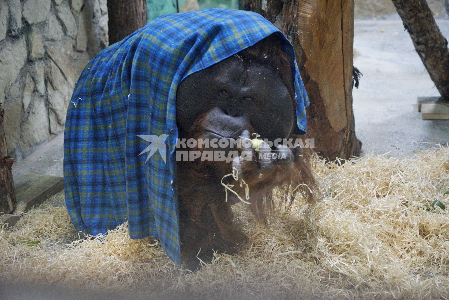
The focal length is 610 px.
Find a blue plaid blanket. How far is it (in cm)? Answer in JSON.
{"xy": [146, 118], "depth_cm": 186.1}
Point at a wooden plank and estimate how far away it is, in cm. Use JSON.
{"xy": [35, 189], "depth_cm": 250.9}
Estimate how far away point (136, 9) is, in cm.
306.7
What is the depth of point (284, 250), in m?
2.070
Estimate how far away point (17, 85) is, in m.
2.859
